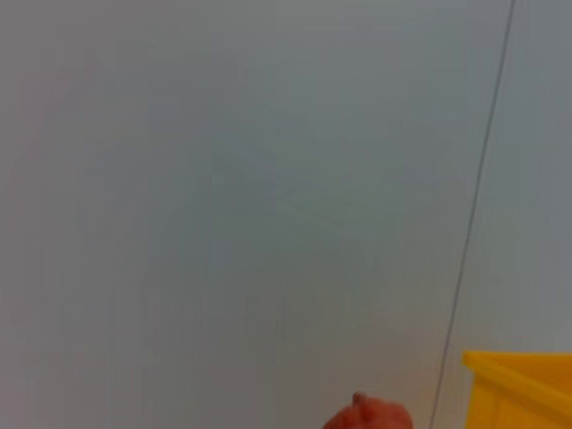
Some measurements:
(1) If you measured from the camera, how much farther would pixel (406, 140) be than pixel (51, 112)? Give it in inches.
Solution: around 6.1 inches
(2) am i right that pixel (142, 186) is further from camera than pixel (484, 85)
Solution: no
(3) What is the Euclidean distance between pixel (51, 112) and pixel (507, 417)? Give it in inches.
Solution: around 13.5 inches
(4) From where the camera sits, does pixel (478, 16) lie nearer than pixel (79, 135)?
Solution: no
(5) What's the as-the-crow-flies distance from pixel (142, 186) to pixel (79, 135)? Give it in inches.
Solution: around 1.8 inches
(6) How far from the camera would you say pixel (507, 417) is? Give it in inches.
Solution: around 16.2 inches
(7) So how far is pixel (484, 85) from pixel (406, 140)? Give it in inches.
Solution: around 3.9 inches
